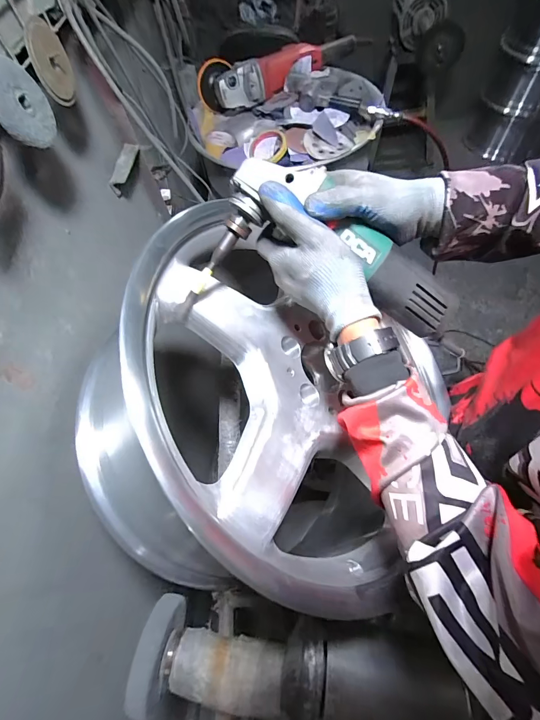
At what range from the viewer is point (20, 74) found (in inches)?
13.78

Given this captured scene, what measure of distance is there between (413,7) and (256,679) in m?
2.053

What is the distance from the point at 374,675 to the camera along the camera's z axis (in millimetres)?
404

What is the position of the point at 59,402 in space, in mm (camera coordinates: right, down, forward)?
(-314, 60, 501)

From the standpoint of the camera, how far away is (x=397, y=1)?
121.6 centimetres

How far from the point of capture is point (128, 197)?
2.210 ft

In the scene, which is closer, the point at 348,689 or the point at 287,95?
the point at 348,689

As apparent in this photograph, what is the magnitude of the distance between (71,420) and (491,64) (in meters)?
2.287

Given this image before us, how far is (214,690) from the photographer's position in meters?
0.413

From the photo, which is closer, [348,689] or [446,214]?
[446,214]

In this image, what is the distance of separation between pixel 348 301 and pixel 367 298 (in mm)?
18

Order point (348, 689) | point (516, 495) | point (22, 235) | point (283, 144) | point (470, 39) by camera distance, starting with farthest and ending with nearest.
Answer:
point (470, 39) → point (283, 144) → point (22, 235) → point (348, 689) → point (516, 495)

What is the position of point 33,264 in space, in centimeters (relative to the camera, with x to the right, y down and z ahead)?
(-33.1, -13.7, 45.8)

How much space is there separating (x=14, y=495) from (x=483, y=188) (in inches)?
24.99

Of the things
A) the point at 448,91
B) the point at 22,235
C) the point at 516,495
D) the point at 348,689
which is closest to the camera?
the point at 516,495

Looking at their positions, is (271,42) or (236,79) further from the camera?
(271,42)

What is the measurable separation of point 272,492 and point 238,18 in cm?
194.1

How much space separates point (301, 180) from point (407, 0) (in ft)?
5.344

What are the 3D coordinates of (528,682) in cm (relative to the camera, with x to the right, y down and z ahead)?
(12.8, 15.9, 17.3)

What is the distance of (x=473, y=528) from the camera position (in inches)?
9.06

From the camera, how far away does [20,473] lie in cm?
43.9

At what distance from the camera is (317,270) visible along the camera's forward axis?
0.301 meters

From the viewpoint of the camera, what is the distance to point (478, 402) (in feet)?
1.253
